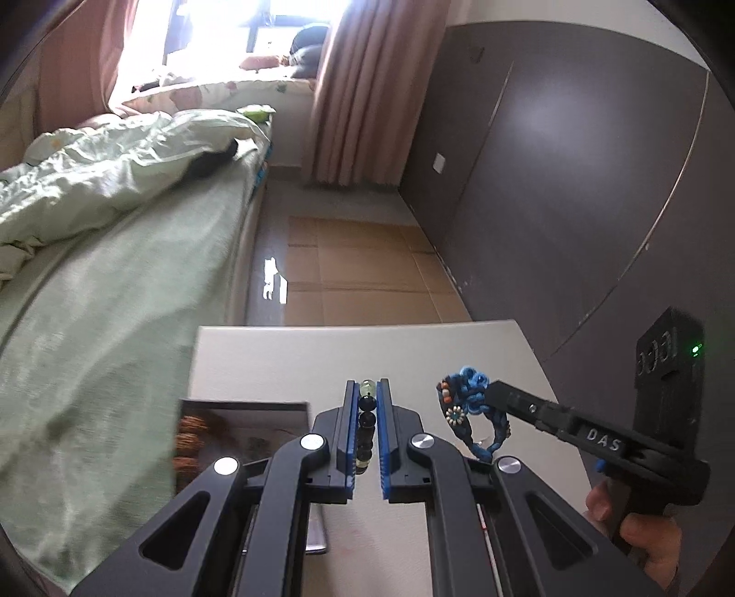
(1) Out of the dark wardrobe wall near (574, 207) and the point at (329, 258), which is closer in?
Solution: dark wardrobe wall near (574, 207)
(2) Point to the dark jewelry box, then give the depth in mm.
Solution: (244, 432), 206 millimetres
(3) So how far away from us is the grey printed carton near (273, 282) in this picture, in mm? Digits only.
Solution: Not found
